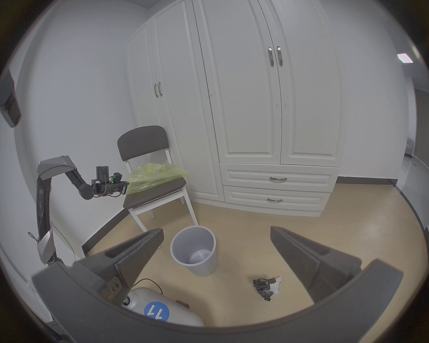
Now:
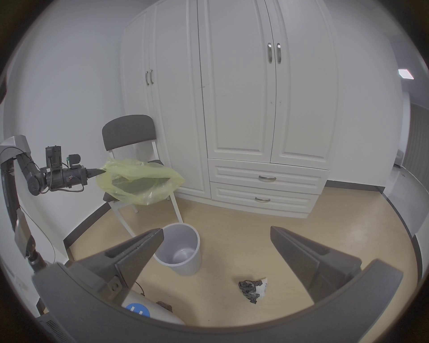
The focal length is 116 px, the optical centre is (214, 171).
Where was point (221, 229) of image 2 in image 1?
[235, 231]
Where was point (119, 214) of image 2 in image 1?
[138, 220]
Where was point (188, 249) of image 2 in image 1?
[204, 250]
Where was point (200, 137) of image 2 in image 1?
[211, 144]
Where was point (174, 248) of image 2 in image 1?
[191, 250]
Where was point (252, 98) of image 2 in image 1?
[258, 103]
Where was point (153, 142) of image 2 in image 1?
[167, 151]
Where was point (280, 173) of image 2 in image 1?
[290, 173]
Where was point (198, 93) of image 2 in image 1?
[206, 102]
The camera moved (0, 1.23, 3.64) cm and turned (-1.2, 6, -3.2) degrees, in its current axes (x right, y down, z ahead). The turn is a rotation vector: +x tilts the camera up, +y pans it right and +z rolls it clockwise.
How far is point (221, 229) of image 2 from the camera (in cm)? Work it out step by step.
Same point in image 1: (235, 231)
Lens distortion: small
Corrected for the turn = (235, 231) rotated by (1.2, -6, 3.2) degrees = (219, 228)
Disparity in x = 219 - 221 = -2 px, too small to triangulate
Depth: about 76.9 cm
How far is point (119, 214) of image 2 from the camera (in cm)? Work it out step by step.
Same point in image 1: (138, 220)
Lens distortion: too large to triangulate
Depth: about 50.4 cm
